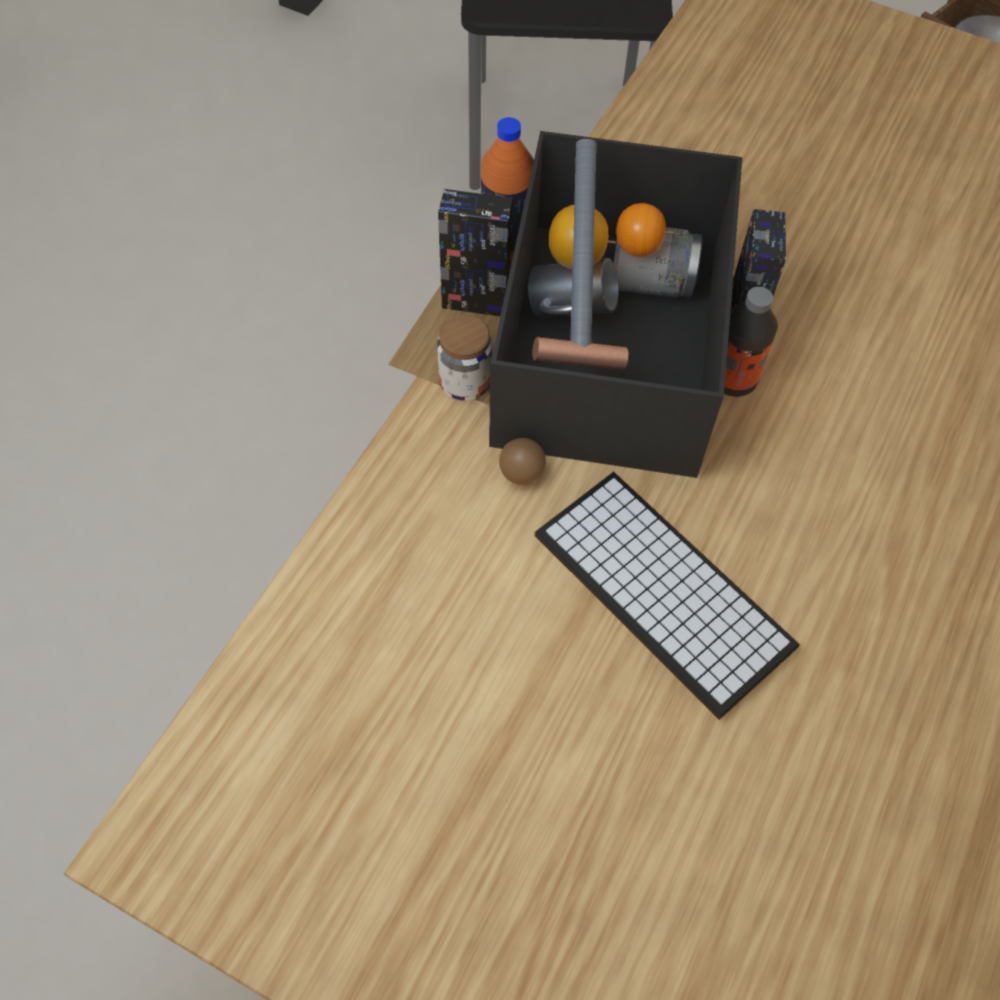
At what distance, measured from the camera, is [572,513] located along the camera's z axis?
1330mm

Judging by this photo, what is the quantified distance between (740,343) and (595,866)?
632 mm

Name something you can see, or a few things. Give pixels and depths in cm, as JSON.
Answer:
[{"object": "bottle", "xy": [749, 342], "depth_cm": 134.7}, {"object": "mug", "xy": [558, 289], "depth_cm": 143.1}]

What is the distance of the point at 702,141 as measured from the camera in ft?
5.51

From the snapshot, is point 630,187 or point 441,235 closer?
point 441,235

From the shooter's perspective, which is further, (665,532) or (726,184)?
(726,184)

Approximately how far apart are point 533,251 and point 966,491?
65.0 centimetres

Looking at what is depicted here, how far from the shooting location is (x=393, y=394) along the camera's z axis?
2381mm

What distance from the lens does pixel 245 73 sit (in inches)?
113.58

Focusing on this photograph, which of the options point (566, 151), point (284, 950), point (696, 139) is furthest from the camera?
point (696, 139)

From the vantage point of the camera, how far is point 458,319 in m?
1.37

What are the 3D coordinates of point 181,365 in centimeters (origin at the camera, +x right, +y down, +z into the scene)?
(-68.5, -28.9, 240.9)

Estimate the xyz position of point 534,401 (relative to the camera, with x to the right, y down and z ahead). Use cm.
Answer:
(4.0, -11.4, 129.7)

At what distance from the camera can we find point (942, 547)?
1.34m

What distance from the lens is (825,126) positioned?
66.99 inches

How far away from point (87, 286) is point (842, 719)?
196.8 cm

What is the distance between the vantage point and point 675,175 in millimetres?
1460

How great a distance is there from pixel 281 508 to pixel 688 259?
108.8cm
